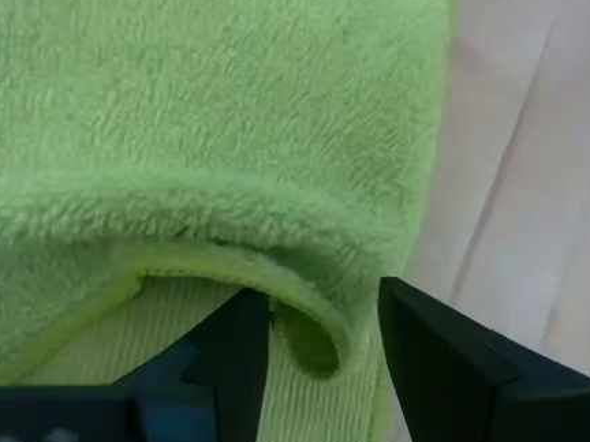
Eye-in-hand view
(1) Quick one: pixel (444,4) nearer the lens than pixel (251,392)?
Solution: No.
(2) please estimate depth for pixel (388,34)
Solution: 5.0 inches.
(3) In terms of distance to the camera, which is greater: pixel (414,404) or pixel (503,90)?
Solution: Pixel (503,90).
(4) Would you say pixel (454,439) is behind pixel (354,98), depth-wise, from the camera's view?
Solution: No.
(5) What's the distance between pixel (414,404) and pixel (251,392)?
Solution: 1.2 inches.
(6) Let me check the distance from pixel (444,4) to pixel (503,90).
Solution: 1.6 inches.
